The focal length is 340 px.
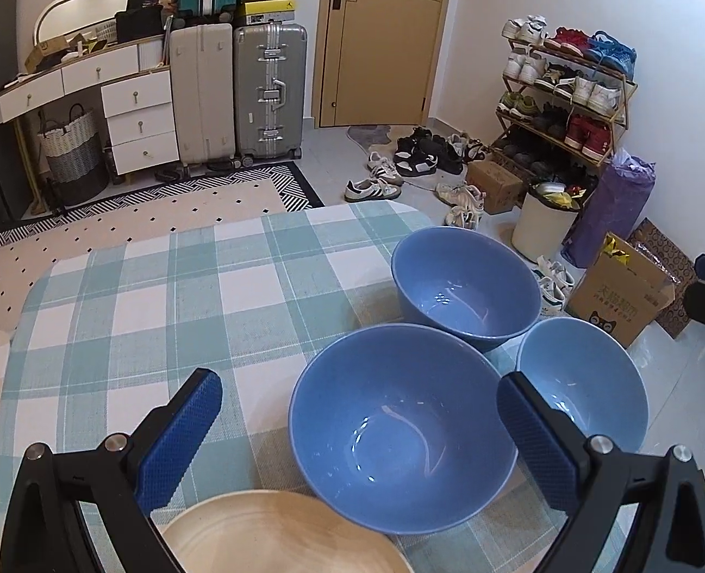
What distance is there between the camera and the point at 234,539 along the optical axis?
232mm

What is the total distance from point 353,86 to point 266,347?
265.0cm

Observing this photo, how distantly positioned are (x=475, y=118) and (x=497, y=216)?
1.168 m

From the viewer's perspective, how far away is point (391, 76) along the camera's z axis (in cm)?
245.7

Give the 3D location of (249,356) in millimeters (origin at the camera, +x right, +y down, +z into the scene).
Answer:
(-132, 90, 406)

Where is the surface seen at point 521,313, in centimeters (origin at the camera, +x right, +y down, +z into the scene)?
(21.9, 3.7, 39.5)

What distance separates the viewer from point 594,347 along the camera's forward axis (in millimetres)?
347

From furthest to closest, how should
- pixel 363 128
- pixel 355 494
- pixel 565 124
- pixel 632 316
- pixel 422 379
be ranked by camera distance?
pixel 363 128, pixel 565 124, pixel 632 316, pixel 422 379, pixel 355 494

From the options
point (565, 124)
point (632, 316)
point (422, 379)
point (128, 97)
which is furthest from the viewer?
point (565, 124)

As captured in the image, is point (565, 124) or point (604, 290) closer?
point (604, 290)

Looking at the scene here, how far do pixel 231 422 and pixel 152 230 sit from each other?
1.410 m

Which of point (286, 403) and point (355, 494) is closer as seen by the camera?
point (355, 494)

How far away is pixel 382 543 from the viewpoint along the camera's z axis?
22.4 centimetres

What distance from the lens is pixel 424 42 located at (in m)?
2.290

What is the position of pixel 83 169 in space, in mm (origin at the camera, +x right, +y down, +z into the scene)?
(-1672, -698, 1465)

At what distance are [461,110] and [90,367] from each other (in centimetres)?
300.9

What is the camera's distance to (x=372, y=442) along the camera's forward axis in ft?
1.073

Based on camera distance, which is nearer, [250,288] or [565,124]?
[250,288]

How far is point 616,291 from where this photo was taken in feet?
3.537

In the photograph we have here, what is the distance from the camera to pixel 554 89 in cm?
134.0

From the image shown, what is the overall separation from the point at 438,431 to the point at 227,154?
6.578ft

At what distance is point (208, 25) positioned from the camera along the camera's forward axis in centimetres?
124.5

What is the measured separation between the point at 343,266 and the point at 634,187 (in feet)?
5.202
